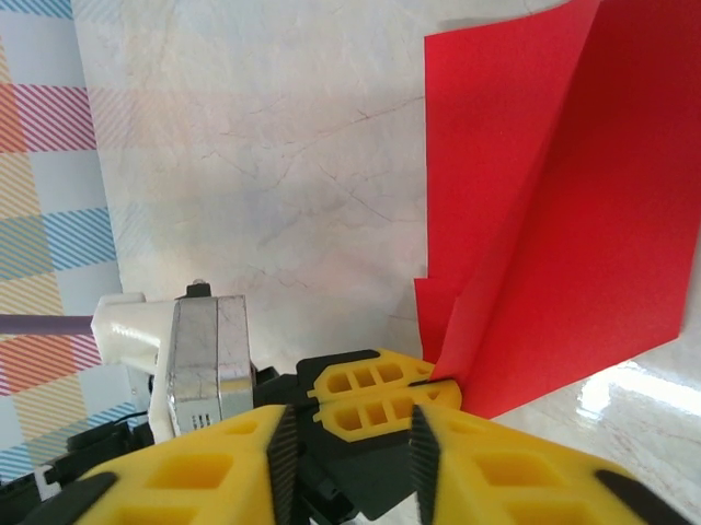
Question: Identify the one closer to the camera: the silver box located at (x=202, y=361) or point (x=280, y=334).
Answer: The nearer one is the silver box located at (x=202, y=361).

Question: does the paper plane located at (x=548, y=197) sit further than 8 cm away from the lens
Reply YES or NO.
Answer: YES

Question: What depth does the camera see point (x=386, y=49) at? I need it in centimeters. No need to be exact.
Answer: Roughly 19 cm from the viewpoint.

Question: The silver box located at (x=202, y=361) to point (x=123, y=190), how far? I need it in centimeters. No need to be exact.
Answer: It's about 50 cm.

